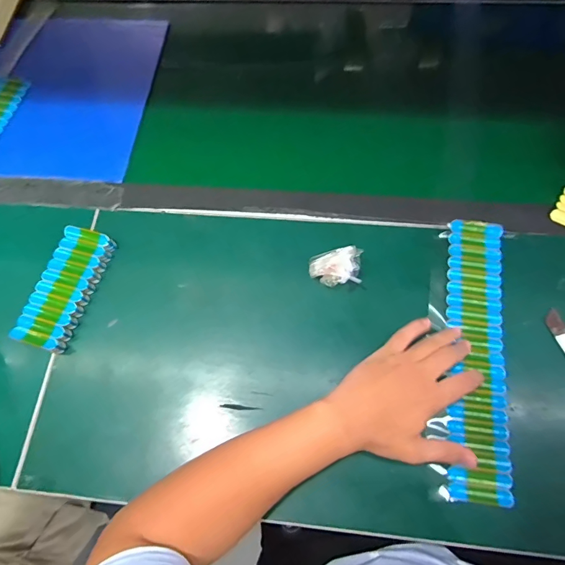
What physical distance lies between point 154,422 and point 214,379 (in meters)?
0.08

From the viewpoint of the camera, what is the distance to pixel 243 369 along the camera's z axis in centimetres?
44.4

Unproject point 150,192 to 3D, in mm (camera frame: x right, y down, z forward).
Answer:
(-185, -126, 541)

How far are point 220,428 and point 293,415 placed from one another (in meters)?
0.09

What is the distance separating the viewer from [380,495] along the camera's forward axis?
1.310ft

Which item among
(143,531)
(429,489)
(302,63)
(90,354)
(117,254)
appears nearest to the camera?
(143,531)

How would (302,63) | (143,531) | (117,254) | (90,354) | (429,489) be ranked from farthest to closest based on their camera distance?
(302,63), (117,254), (90,354), (429,489), (143,531)

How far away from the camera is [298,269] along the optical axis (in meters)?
0.48

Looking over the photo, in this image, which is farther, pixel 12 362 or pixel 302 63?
pixel 302 63

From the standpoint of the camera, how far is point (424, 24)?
749 mm

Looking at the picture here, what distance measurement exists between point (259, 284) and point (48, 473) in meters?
0.31

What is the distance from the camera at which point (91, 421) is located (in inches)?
16.97

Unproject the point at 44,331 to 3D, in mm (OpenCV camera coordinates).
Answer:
(-281, 58, 455)

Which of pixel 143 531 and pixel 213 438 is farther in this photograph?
pixel 213 438

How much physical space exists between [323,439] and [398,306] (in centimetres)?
18.3

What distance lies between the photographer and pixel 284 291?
1.564ft

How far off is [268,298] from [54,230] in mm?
319

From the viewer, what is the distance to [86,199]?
1.775 feet

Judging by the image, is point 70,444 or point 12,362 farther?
point 12,362

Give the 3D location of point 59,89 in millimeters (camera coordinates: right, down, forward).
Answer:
(-362, -313, 624)

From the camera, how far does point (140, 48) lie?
0.65 metres

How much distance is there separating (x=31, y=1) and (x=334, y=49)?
59.1 cm

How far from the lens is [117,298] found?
489 millimetres
